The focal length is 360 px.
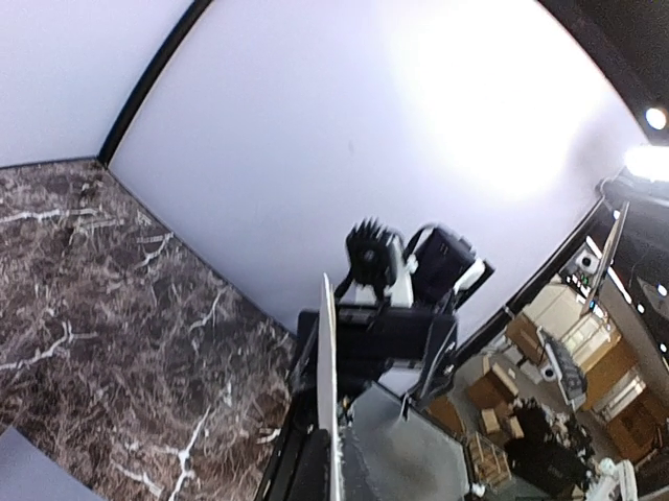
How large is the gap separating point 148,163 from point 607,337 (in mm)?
6862

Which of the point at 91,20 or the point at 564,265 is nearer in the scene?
the point at 91,20

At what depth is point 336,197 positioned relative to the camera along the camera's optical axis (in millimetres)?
762

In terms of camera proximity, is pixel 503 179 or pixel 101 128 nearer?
pixel 503 179

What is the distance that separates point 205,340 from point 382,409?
0.439 meters

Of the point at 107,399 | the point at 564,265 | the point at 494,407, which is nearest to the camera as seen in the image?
the point at 107,399

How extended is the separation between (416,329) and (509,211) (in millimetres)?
553

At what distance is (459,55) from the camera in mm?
637

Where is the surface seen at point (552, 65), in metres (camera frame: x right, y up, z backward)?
(0.494, 0.407, -0.599)

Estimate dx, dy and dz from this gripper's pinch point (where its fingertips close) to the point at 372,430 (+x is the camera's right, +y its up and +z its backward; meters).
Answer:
(0.096, -0.318, -0.589)

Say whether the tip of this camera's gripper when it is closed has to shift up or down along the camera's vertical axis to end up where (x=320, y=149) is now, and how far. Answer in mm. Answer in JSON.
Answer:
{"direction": "up", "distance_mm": 271}

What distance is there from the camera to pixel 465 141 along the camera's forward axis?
684mm

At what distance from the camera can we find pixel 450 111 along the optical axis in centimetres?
67.4

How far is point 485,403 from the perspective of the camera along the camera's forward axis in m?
3.220

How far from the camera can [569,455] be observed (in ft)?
8.091

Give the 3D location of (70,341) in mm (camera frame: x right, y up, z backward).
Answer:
(-340, -120, -385)

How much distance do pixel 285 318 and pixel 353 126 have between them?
0.470 meters

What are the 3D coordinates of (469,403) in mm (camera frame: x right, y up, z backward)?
(1460, -1533, -3214)

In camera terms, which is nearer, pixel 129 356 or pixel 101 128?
pixel 129 356

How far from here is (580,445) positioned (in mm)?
2597

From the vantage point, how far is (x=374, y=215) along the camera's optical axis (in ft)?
2.486

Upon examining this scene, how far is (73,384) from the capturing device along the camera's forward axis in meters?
0.346

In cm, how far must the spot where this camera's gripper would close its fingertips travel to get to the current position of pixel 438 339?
19.3

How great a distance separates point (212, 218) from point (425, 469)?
0.763 m

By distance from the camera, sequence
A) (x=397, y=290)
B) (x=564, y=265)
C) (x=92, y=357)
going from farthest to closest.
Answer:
1. (x=564, y=265)
2. (x=92, y=357)
3. (x=397, y=290)

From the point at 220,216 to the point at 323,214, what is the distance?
0.247 m

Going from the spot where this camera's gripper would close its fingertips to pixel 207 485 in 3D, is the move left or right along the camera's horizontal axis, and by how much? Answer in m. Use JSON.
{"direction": "left", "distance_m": 0.151}
